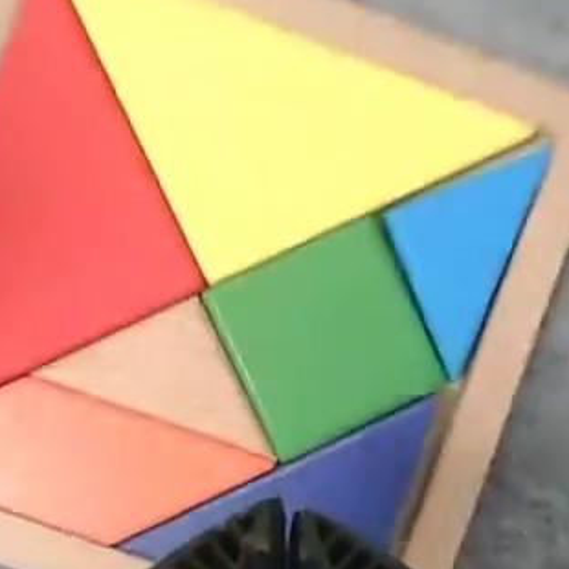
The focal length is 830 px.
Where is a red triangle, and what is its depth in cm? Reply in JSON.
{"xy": [24, 230], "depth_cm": 16.3}
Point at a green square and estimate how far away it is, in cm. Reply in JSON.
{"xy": [318, 331], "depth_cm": 16.4}
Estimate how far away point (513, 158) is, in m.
0.165
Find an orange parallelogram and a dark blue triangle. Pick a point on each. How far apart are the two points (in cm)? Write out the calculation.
Orange parallelogram: at (59, 461), depth ≈ 16.4 cm
Dark blue triangle: at (338, 476), depth ≈ 16.5 cm
Offset in the image plane ≈ 5.5 cm
Depth offset = 16.5 - 16.4 = 0.1 cm
Distance = √(offset in the image plane² + depth offset²) = √(5.5² + 0.1²) = 5.5 cm
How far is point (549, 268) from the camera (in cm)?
16.5
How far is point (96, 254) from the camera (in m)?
0.163
